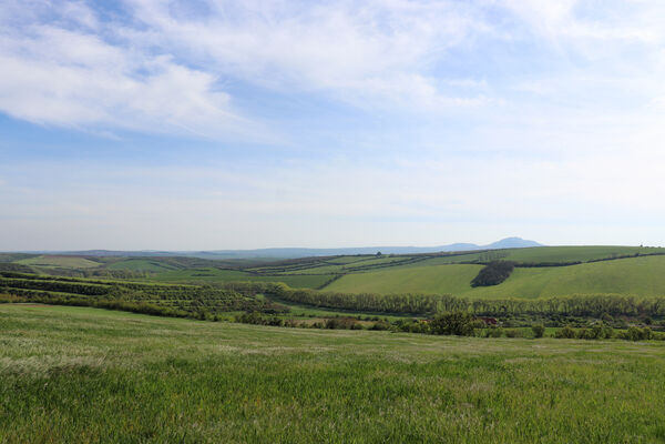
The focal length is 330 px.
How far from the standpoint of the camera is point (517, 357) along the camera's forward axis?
49.3 feet

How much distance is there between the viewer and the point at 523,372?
10422 mm

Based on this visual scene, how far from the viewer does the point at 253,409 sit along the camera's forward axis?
6008 mm

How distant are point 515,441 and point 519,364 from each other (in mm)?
8492

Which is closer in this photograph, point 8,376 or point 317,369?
point 8,376

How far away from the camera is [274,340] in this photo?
27.9 metres

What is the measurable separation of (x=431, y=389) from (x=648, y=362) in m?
15.3

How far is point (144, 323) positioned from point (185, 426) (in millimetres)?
33677

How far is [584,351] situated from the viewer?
23859mm

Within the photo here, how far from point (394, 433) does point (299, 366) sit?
4.96 metres

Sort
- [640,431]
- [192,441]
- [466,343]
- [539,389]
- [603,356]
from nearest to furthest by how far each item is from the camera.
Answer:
[192,441] → [640,431] → [539,389] → [603,356] → [466,343]

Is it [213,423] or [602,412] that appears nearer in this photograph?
[213,423]

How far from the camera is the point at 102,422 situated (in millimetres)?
5074

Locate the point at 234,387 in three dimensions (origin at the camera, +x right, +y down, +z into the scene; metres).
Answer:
(-2.17, 3.66, 7.27)

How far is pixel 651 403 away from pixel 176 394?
10.2 metres

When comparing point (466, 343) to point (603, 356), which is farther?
point (466, 343)

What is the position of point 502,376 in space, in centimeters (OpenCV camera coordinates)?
(497, 452, 960)

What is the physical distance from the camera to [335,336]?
127 feet

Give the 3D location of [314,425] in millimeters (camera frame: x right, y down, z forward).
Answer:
(-296, 3297, 5328)

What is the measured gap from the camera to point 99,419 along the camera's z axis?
5.19m

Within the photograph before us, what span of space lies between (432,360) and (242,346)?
30.6ft

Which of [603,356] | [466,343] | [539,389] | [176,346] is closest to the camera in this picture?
[539,389]

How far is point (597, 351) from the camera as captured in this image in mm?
24656
